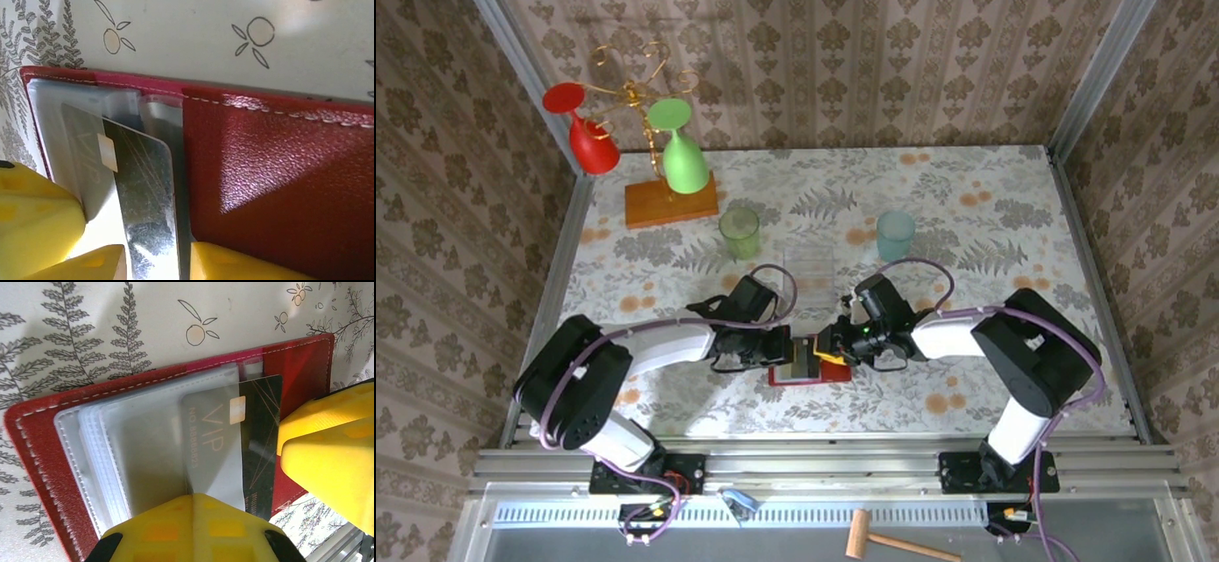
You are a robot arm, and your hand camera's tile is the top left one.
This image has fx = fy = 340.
The left/right gap between the gripper fingers and the dark card at x=139, y=183 measures 0.2 inches left.
Aiming the end effector at the dark card at x=139, y=183 requires, in the camera image, a move up.
The dark card at x=139, y=183 lies ahead of the gripper tips, along the gripper axis, by 0.5 inches.
